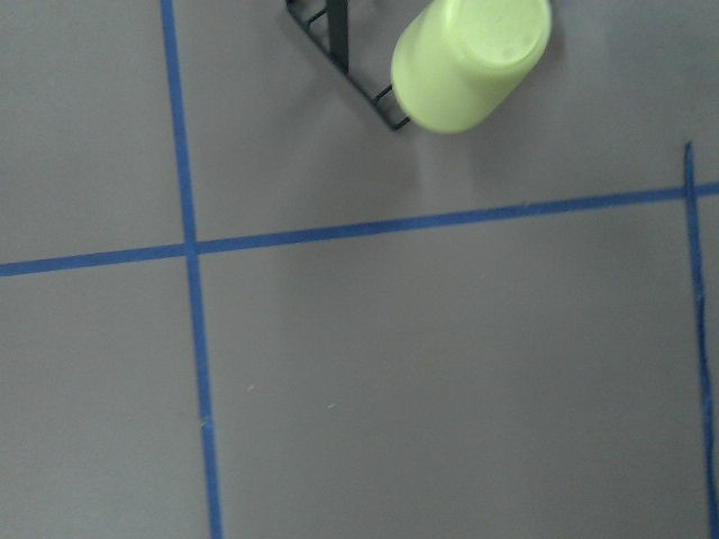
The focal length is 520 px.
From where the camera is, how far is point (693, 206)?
42.5cm

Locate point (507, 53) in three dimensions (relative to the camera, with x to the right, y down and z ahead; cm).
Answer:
(7.2, -10.8, 25.7)

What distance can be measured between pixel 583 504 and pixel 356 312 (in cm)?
24.3

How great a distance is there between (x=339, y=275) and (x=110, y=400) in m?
0.21

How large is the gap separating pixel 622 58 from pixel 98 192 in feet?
1.42

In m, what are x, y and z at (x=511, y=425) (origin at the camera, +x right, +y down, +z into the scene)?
(0.123, 0.124, 0.424)

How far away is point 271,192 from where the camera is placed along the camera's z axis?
416 mm

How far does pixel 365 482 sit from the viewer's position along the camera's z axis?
0.42 metres

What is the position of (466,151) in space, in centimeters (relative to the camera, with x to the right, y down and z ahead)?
(8.6, -9.8, 42.0)

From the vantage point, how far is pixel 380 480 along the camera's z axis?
42.2cm

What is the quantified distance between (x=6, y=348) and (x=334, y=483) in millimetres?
282

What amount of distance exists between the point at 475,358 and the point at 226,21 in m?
0.34

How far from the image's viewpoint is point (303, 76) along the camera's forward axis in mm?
415

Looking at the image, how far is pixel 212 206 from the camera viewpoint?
415 millimetres

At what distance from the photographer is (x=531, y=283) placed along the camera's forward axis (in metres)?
0.42

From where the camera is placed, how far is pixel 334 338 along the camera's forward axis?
0.42 metres

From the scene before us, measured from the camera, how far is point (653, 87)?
423 millimetres

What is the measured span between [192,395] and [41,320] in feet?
0.44
